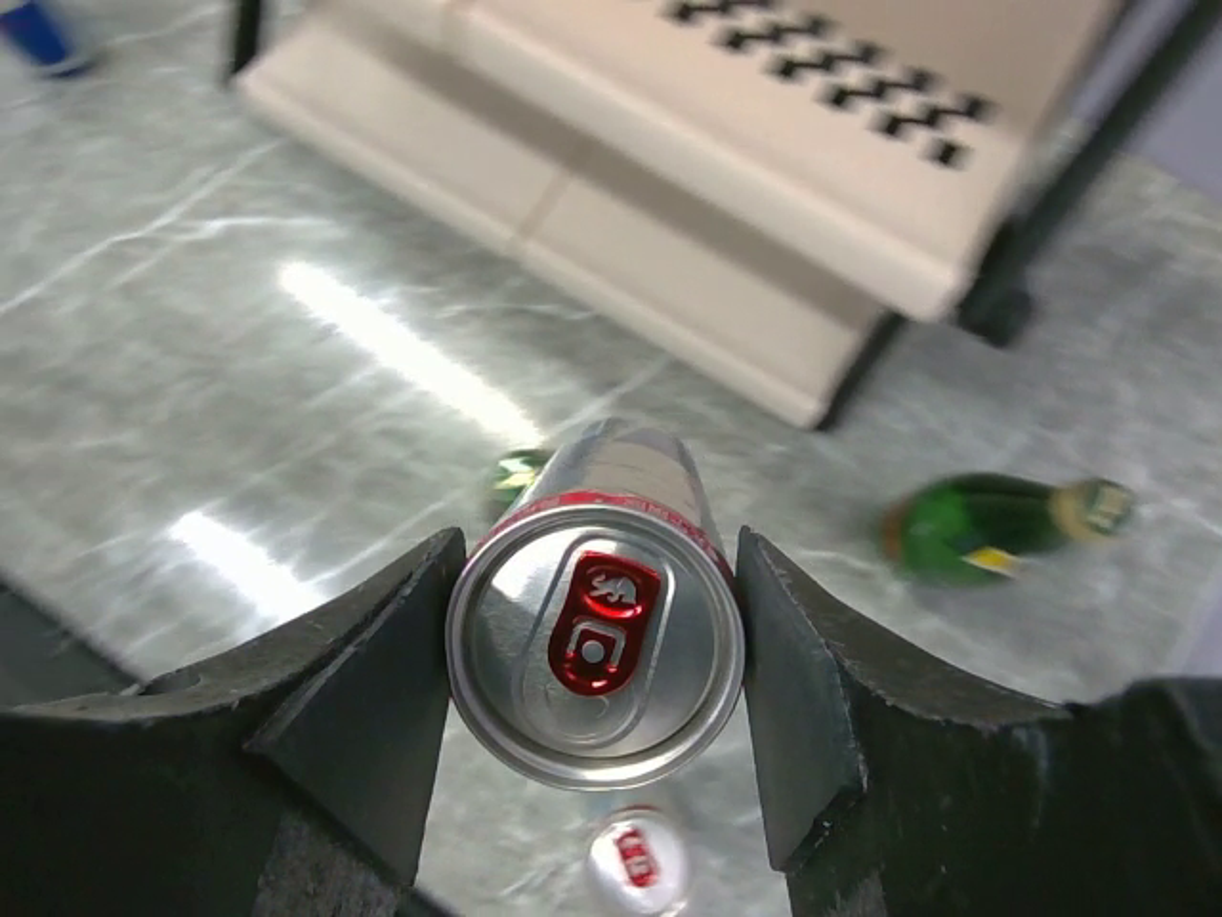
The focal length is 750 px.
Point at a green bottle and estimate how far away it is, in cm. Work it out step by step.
Pixel: (965, 530)
Edge pixels: (1007, 476), (1007, 577)
Size in pixels = 577 - 476 = 101 px
Real size ≈ 5.4 cm
Distance from the camera = focal length × real size / size in pixels = 750 × 5.4 / 101 = 40.1 cm
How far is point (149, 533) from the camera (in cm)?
48.6
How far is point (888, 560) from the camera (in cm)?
50.0
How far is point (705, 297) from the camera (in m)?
0.502
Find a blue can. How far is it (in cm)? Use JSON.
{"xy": [65, 52], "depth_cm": 52.3}
